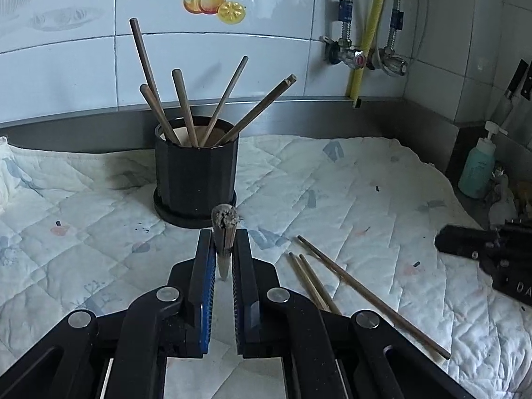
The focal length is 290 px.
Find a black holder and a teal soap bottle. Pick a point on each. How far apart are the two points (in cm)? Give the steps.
Black holder: pixel (195, 179), depth ~ 33.6 cm
Teal soap bottle: pixel (476, 160), depth ~ 43.5 cm
Difference in the image plane ~ 55.4 cm
Depth difference = 43.5 - 33.6 = 9.9 cm
Straight-line distance = sqrt(difference in the image plane**2 + depth difference**2) = sqrt(55.4**2 + 9.9**2) = 56.3 cm
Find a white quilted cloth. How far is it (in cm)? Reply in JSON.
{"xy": [72, 233], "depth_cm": 32.3}
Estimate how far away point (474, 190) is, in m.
0.446
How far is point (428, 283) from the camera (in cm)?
26.7
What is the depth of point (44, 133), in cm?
36.4
